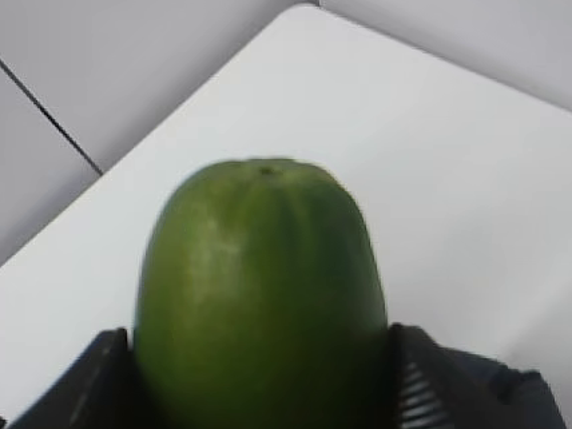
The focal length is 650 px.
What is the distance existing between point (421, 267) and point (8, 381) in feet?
1.234

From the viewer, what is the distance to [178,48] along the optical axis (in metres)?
0.707

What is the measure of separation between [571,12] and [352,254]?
44.7 cm

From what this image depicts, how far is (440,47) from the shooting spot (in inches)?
24.73

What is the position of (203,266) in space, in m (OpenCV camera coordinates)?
(-0.012, 0.007, 0.093)

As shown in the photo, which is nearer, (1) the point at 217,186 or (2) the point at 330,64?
(1) the point at 217,186

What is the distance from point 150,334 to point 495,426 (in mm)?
51

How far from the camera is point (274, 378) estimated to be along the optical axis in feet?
0.314

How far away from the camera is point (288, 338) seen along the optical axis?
0.095m

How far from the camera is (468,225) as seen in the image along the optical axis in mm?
494

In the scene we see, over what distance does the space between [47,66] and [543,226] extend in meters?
0.458

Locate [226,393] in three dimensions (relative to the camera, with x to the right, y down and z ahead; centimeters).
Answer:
(-0.9, 2.6, 9.6)

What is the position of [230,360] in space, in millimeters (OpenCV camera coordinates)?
(-8, 21, 94)

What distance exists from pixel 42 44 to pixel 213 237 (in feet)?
1.904

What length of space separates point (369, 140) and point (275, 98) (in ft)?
0.426

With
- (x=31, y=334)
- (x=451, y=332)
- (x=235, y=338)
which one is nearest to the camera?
(x=235, y=338)

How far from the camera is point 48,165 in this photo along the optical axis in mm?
669

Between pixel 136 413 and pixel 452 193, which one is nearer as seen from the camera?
pixel 136 413

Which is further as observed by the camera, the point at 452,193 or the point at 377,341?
the point at 452,193

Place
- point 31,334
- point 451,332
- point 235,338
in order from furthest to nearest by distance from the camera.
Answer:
1. point 31,334
2. point 451,332
3. point 235,338

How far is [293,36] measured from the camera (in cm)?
71.6

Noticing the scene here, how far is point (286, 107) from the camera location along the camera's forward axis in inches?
25.70

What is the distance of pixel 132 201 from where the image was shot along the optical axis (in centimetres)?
65.7
